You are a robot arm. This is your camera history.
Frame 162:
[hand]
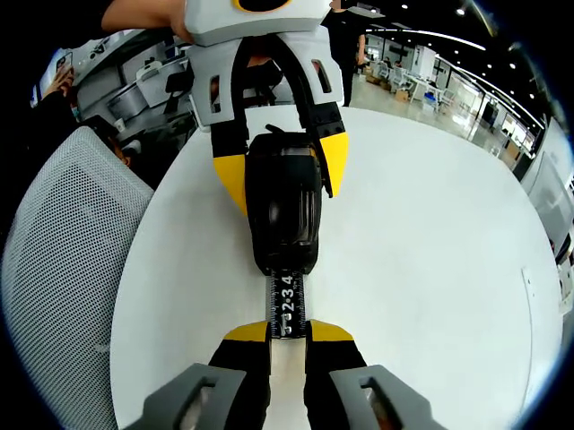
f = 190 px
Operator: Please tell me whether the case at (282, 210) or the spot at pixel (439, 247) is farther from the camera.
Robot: spot at pixel (439, 247)
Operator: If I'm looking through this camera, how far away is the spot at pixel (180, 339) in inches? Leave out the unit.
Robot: 4.6
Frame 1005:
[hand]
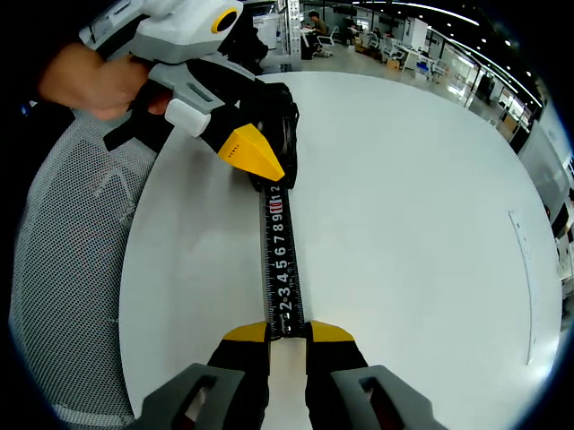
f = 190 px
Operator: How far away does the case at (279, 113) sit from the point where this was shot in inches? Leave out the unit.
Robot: 5.5
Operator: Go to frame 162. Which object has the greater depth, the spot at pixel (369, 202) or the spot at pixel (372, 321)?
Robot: spot at pixel (369, 202)
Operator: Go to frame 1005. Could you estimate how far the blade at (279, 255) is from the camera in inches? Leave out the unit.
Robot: 5.0
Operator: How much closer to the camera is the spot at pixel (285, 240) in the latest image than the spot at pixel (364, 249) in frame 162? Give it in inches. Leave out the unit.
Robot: 1.0
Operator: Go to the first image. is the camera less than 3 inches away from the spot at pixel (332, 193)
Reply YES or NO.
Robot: NO.
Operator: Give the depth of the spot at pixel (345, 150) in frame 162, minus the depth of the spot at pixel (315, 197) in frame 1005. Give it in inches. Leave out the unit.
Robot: -2.1
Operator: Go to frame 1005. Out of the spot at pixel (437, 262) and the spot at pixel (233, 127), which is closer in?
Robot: spot at pixel (233, 127)
